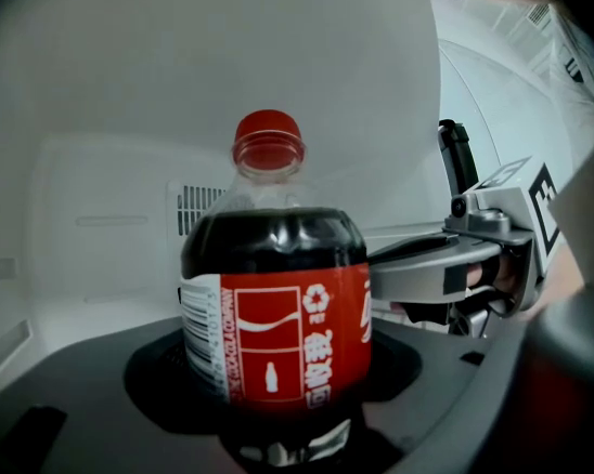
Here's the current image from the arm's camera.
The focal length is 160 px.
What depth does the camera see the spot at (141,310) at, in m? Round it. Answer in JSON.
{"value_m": 0.09}
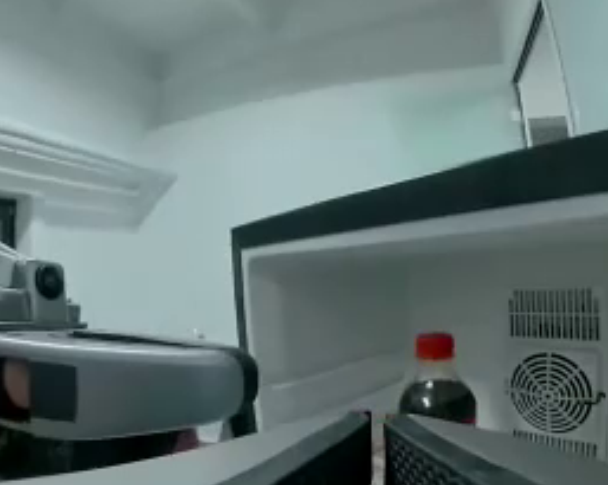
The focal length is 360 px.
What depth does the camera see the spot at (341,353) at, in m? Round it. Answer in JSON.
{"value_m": 0.35}
